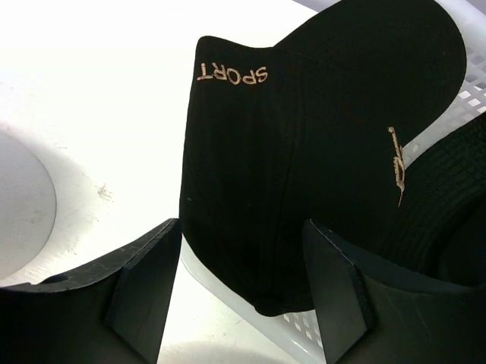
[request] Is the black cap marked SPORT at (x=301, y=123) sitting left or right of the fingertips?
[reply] right
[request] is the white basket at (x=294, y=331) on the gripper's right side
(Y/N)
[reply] Y
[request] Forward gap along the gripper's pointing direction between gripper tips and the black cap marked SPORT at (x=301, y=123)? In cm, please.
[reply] 4.4 centimeters
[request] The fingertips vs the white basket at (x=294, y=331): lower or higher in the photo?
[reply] higher
